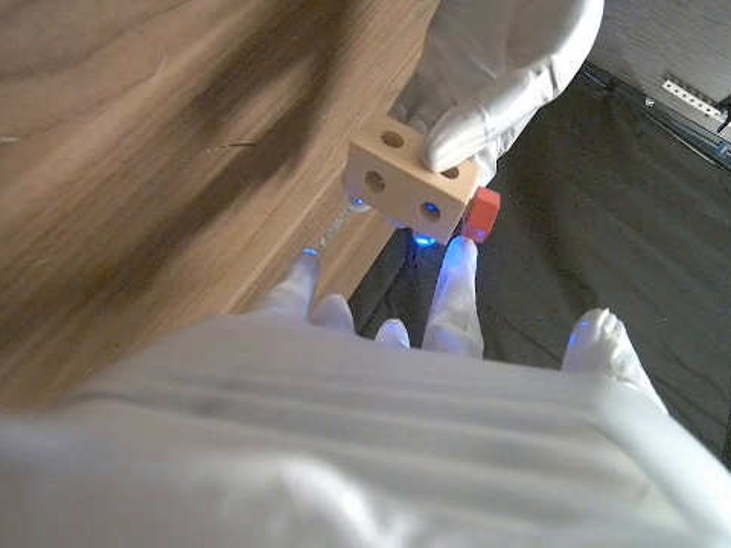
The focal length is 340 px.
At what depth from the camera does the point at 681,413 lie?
1.944 ft

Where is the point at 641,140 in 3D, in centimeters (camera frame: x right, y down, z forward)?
(76.3, -34.1, 83.7)

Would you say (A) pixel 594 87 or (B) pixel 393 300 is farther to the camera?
(A) pixel 594 87

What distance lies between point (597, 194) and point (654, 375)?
412 millimetres

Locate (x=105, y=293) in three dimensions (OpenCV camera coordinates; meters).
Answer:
(-0.137, 0.010, 0.208)

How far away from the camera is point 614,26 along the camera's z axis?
1.593m

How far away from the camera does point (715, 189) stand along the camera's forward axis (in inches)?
30.92

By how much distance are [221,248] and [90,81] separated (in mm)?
130

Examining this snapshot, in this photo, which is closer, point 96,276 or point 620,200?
point 96,276

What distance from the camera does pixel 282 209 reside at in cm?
31.3

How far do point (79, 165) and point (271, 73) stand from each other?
114 millimetres

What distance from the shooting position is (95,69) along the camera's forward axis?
0.151 m

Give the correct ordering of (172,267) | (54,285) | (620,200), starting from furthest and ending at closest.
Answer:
(620,200)
(172,267)
(54,285)

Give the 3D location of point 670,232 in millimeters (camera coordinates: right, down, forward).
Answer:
(760, -97, 738)

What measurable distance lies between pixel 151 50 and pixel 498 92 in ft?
0.518

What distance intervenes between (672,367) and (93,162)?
36.34 inches

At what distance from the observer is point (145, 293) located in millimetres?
231

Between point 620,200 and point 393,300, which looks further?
point 620,200

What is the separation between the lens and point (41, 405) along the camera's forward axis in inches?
8.26

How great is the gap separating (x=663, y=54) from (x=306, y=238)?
2.188 metres

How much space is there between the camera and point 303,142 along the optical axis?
29.1 centimetres

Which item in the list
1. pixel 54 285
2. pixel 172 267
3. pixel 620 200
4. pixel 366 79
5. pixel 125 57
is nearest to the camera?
pixel 125 57

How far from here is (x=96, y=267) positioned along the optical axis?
0.195 metres
